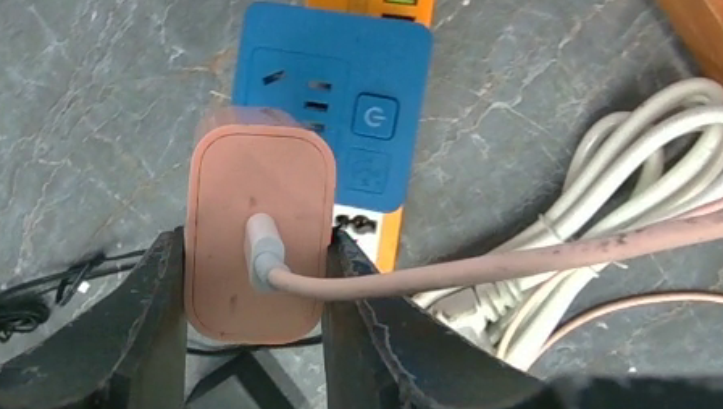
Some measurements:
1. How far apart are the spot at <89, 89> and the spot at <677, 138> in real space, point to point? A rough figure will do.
approx. 25 cm
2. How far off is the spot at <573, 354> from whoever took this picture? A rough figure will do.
approx. 33 cm
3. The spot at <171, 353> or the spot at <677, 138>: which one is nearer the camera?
the spot at <171, 353>
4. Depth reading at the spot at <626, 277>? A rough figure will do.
approx. 32 cm
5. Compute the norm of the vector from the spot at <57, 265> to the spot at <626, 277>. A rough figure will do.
approx. 27 cm
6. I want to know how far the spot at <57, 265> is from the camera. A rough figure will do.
approx. 34 cm
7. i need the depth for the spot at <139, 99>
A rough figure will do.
approx. 31 cm
